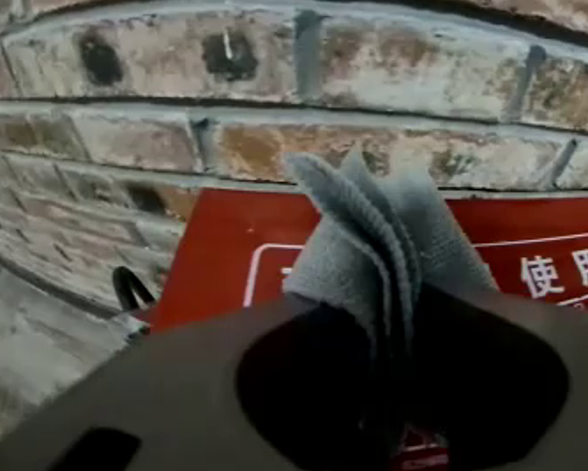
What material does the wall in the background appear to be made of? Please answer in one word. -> Brick
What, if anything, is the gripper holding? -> The gripper is holding a bunched piece of grey fabric between its black fingers.
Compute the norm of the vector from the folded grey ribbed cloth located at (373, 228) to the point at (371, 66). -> roughly 8.0 cm
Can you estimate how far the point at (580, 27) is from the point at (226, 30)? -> roughly 18.1 cm
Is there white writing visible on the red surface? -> Yes, white characters are visible on the red surface.
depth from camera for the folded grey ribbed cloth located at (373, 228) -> roughly 8.3 cm
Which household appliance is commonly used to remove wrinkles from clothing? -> A clothes iron
